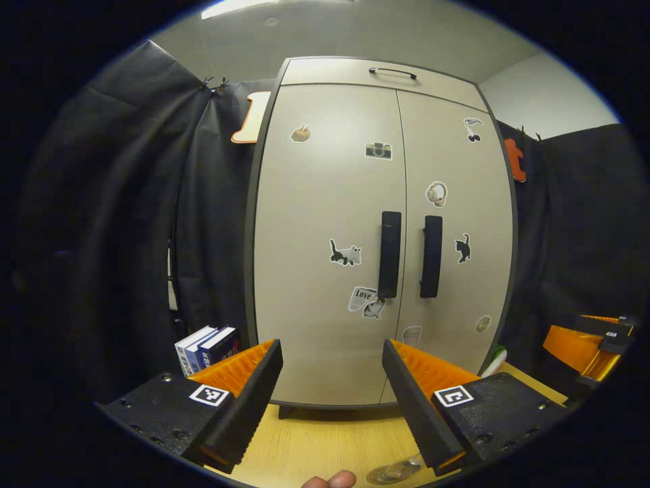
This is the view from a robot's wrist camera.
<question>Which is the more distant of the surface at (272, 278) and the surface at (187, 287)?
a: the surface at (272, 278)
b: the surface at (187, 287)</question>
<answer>b</answer>
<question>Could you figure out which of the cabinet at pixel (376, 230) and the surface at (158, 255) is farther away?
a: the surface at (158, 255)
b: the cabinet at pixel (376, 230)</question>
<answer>a</answer>
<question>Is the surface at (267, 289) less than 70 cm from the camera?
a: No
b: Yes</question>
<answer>b</answer>
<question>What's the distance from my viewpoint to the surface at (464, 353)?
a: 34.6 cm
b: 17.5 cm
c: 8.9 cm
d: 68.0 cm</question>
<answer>a</answer>
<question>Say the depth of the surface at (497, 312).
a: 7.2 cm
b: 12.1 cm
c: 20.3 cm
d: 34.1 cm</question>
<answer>d</answer>
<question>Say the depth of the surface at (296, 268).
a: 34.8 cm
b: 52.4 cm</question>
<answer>a</answer>
